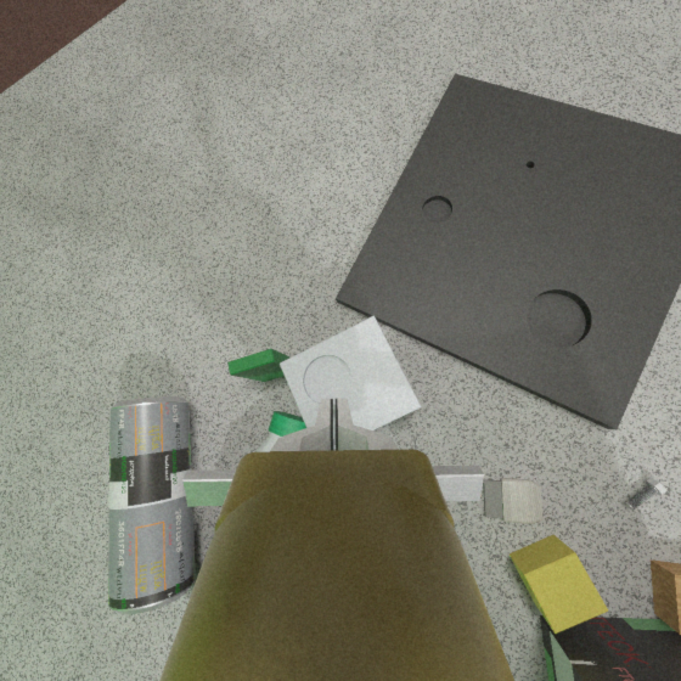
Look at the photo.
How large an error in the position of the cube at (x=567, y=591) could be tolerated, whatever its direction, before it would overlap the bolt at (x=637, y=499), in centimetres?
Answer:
4.8 centimeters
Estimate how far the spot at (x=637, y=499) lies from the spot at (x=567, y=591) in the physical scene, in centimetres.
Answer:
7.6 centimeters
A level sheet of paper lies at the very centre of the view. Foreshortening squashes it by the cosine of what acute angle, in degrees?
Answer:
15°
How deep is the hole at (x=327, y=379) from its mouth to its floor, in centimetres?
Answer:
0.4 centimeters
